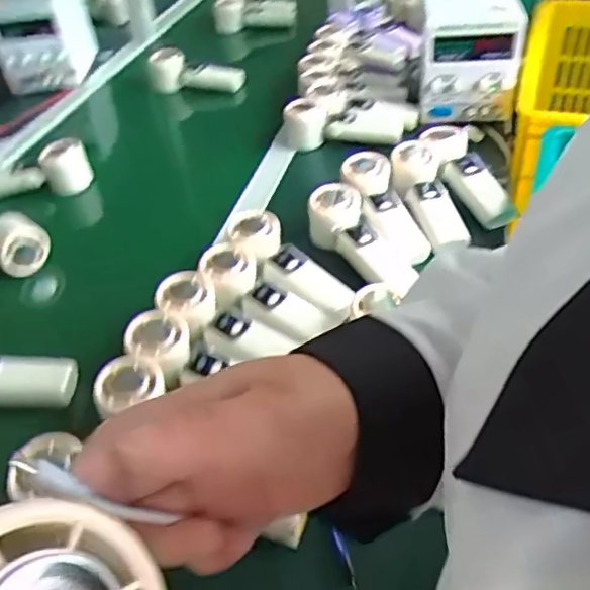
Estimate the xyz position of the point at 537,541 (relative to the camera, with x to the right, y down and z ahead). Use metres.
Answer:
(0.060, 0.061, 0.147)

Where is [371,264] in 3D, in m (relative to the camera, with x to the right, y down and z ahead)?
(0.082, -0.033, 0.642)

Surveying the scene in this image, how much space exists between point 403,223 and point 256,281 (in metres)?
0.185

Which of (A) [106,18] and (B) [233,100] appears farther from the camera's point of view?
(A) [106,18]

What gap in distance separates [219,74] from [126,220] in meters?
0.386

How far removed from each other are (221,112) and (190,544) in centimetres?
96.3

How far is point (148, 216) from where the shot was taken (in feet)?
4.226

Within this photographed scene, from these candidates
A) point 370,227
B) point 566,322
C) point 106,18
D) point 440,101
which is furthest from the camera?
point 106,18

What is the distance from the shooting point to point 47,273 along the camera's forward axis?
2.475ft

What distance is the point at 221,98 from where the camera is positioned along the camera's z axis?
1.057m

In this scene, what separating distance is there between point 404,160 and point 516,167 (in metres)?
0.193

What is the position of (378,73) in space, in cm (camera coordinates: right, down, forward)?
(13.9, -36.9, 99.2)

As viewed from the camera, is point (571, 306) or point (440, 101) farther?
point (440, 101)

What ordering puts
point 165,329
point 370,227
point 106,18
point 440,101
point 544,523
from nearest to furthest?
point 544,523
point 165,329
point 370,227
point 440,101
point 106,18

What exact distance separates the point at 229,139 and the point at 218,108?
9.9 centimetres

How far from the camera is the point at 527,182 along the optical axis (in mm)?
808

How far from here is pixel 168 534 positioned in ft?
0.715

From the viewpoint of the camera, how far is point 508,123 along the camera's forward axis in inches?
34.41

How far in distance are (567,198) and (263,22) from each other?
1238 millimetres

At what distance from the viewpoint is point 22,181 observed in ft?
2.746

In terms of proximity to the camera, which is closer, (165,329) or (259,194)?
(165,329)

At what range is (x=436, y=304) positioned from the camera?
0.280 meters

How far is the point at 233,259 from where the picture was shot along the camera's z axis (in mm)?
623
